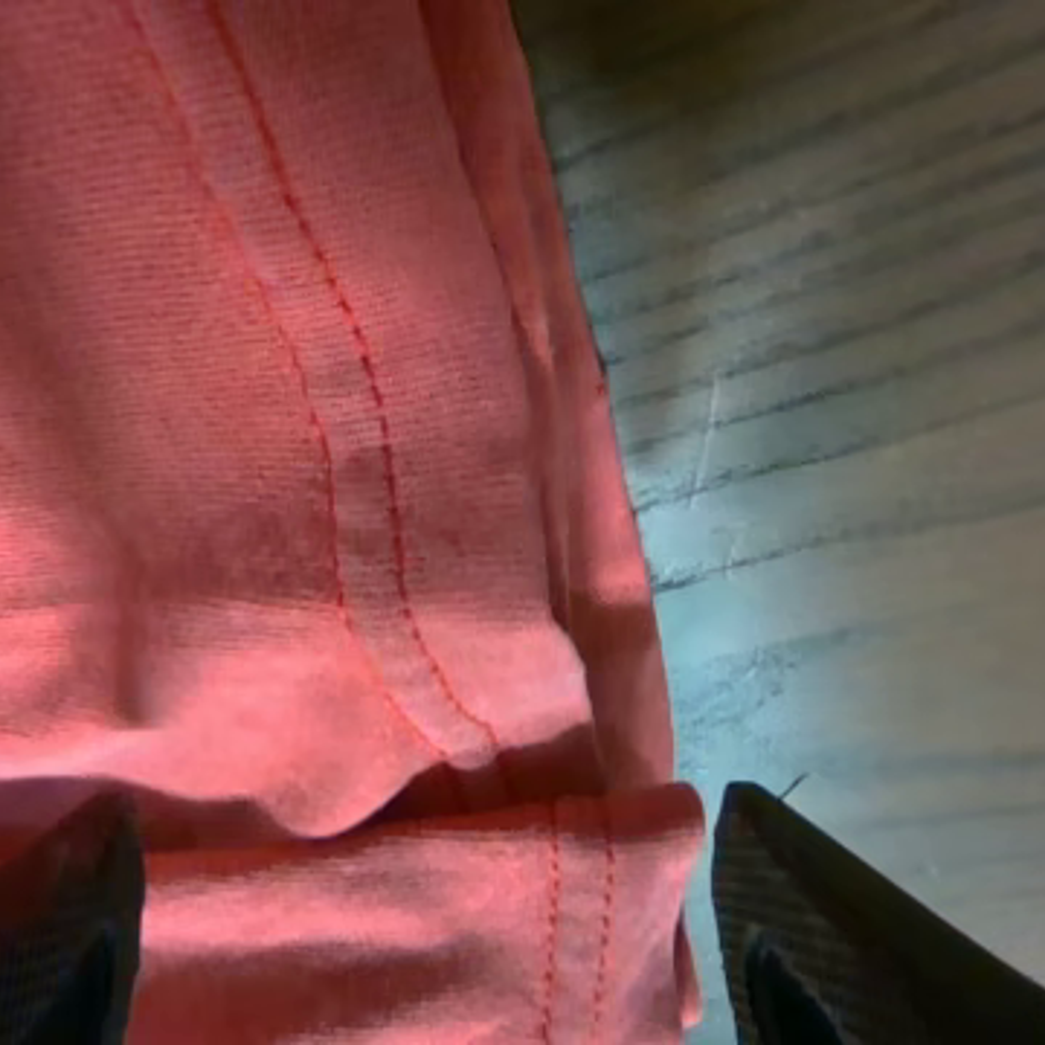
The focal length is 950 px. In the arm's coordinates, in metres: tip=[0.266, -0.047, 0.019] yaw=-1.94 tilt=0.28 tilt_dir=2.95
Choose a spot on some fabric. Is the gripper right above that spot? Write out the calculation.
Fabric: pixel (59, 448)
Where the gripper would land: (413, 733)
Offset right in the image ≈ -0.033 m
Offset up in the image ≈ 0.035 m
Image right, in the arm's axes = (cos(yaw), sin(yaw)) = (cos(-1.94), sin(-1.94)) = (-0.361, -0.933)
Image up, in the arm's axes = (-sin(yaw), cos(yaw)) = (0.933, -0.361)
Move = offset right * image right + offset up * image up = -0.033 * (-0.361, -0.933) + 0.035 * (0.933, -0.361) = (0.045, 0.018) m
Goal = tip + move = (0.266, -0.047) + (0.045, 0.018) = (0.311, -0.029) m
Distance to move = sqrt(0.045^2 + 0.018^2) = 0.048 m
Lined up (within 0.02 m)? 0.048 >= 0.02, so no
